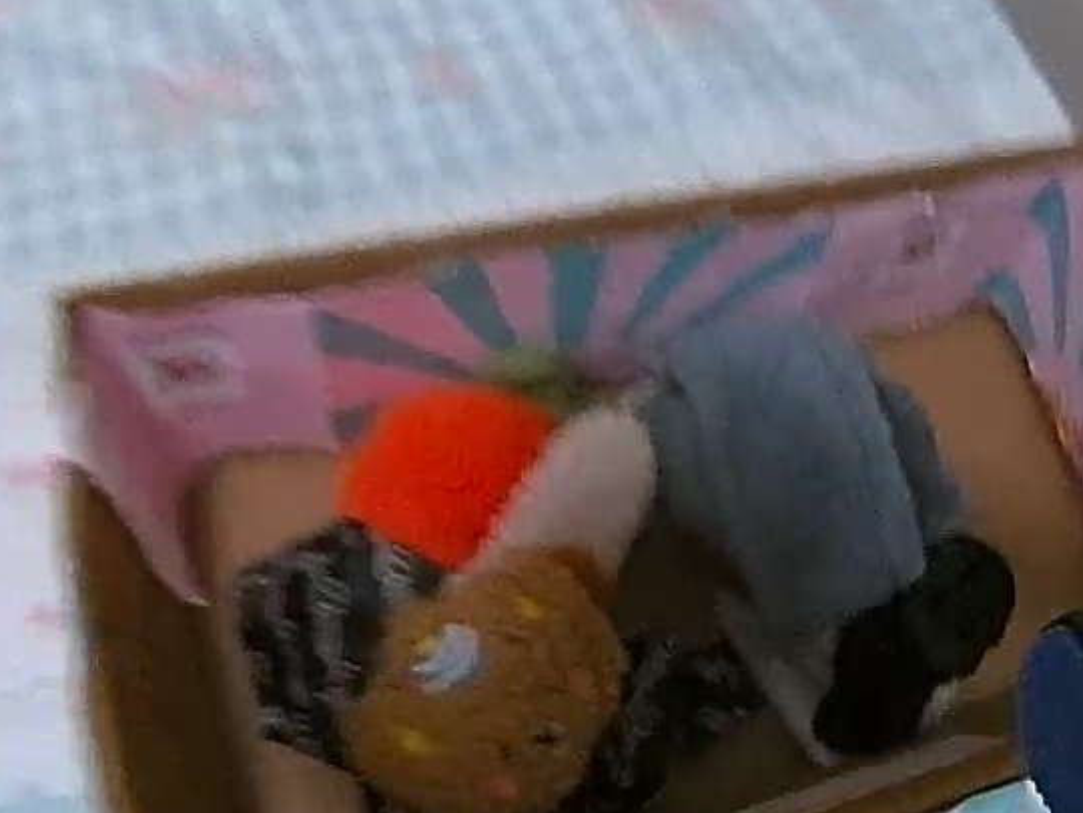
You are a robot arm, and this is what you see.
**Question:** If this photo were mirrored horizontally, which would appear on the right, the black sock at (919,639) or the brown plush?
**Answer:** The brown plush

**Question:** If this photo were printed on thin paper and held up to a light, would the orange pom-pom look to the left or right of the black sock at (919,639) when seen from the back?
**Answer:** Right

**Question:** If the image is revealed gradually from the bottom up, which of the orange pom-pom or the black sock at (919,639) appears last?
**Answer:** The orange pom-pom

